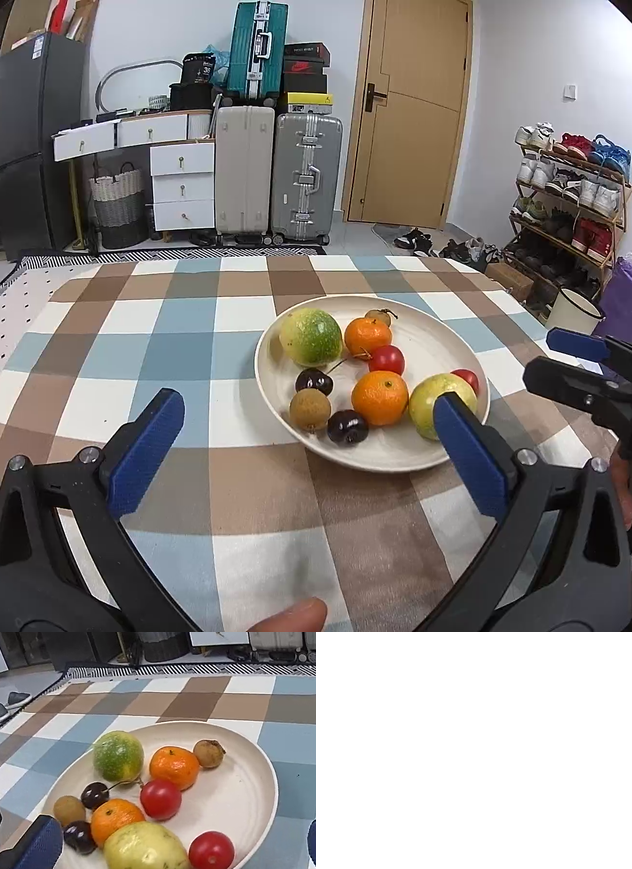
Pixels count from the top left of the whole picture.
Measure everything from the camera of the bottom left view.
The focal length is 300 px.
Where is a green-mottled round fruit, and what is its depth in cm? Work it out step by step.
Position in the image: (119, 756)
Edge pixels: (118, 730), (118, 783)
Size in the image = 783 - 730 = 53 px
Actual size ≈ 4.8 cm
Distance from the camera = focal length * actual size / size in the image = 300 * 4.8 / 53 = 27.2 cm
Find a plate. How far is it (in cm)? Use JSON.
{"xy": [262, 770], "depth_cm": 24.0}
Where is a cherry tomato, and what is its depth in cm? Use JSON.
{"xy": [211, 854], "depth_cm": 17.2}
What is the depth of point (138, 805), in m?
0.259
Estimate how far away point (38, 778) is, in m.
0.329
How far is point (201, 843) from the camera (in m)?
0.178
